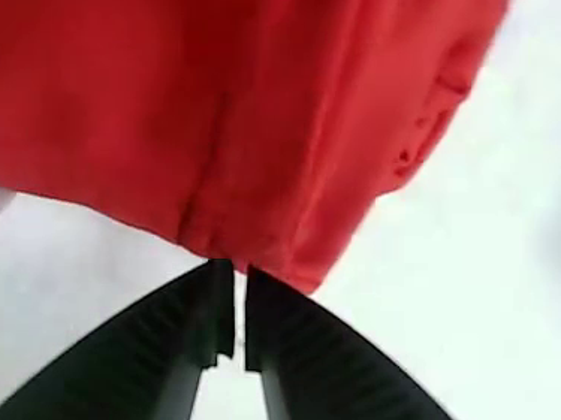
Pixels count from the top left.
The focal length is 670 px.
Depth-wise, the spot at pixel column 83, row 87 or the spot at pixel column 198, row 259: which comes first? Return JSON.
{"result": "spot at pixel column 83, row 87"}

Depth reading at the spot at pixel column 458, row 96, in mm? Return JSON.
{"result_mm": 131}

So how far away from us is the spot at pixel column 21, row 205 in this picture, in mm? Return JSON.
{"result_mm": 148}

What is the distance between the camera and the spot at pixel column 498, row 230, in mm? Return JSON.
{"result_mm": 149}

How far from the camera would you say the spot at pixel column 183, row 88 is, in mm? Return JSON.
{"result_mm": 129}

